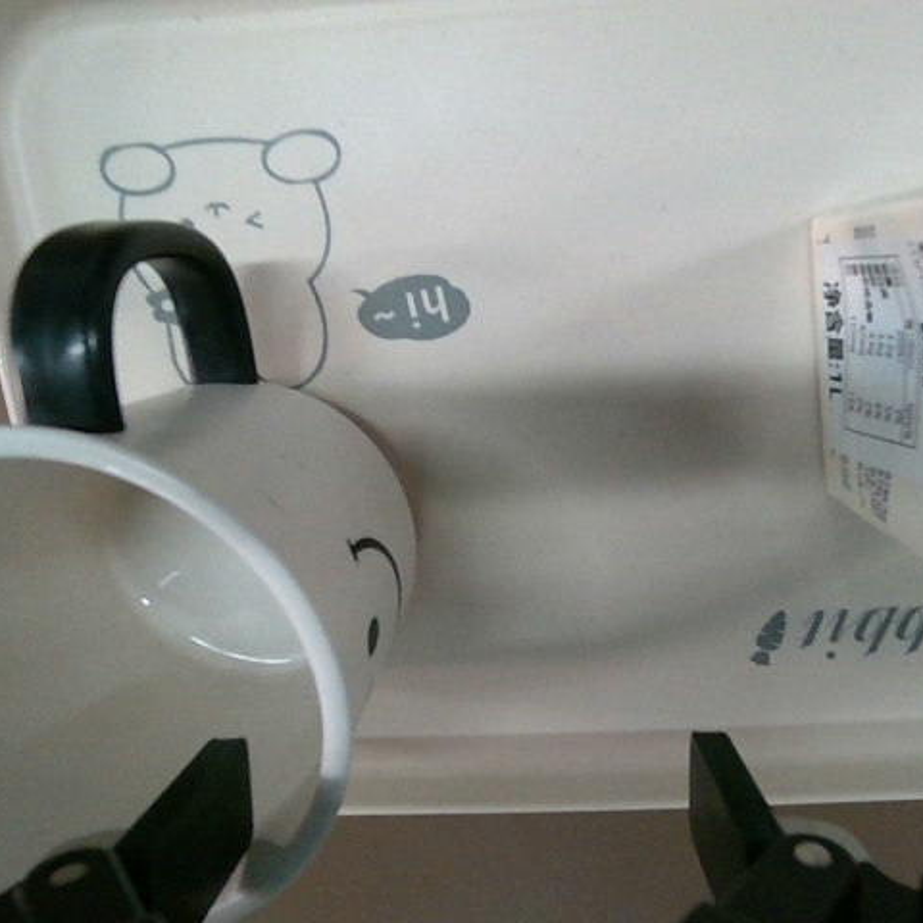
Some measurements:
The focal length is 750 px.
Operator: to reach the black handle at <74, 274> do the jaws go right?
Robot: No
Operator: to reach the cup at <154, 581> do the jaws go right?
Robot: No
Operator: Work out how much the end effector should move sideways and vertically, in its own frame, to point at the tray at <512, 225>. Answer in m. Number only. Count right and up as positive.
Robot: (0.008, 0.120)
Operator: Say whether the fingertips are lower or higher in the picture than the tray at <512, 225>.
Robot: Lower
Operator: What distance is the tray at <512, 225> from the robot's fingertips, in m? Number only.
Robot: 0.123
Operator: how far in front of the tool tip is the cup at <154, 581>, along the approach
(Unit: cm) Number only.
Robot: 4.5
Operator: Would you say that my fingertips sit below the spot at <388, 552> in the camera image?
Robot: Yes
